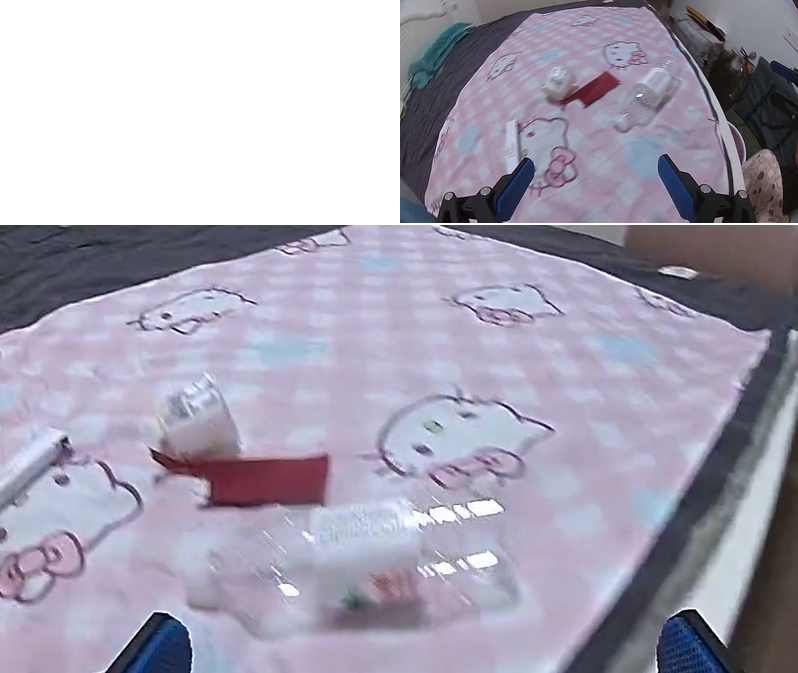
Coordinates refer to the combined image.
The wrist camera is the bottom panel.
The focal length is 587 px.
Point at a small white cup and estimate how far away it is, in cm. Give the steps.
Location: (196, 416)
Opposite edges: (194, 381), (198, 459)
Size in the image = sqrt((198 - 194)^2 + (459 - 381)^2) = 78 px
Real size: about 6.3 cm
Depth = focal length * real size / size in the image = 587 * 6.3 / 78 = 47.4 cm
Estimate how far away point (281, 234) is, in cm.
100.8
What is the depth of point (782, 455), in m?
0.576
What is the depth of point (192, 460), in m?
0.452
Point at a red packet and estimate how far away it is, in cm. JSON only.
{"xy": [265, 479], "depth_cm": 43.7}
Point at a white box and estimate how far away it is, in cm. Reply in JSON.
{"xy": [13, 473], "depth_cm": 39.4}
